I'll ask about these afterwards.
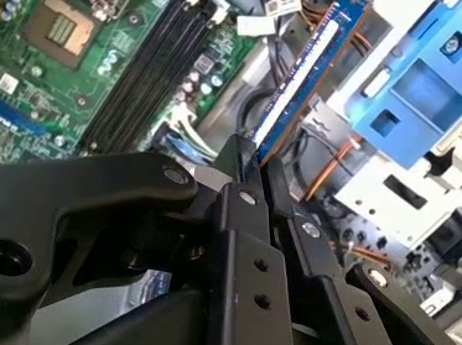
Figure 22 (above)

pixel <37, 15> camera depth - 34.3 centimeters
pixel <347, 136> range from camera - 35.0 centimeters
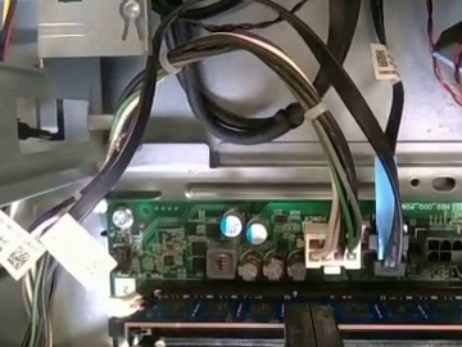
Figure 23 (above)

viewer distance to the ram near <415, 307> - 18.3 centimeters
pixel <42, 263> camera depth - 19.6 centimeters
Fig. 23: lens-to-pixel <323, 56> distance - 14.8 centimeters
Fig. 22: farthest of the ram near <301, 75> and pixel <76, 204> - the ram near <301, 75>
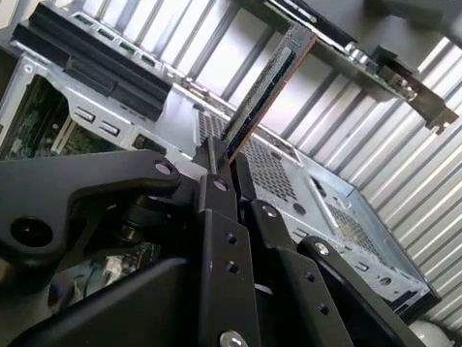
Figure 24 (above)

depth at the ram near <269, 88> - 13.8 centimeters
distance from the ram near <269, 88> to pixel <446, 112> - 20.1 centimeters
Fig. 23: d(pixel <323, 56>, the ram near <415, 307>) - 10.0 centimeters
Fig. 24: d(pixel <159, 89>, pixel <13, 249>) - 18.8 centimeters
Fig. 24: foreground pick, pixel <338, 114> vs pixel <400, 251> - pixel <400, 251>
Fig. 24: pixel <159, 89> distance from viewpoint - 23.6 centimeters
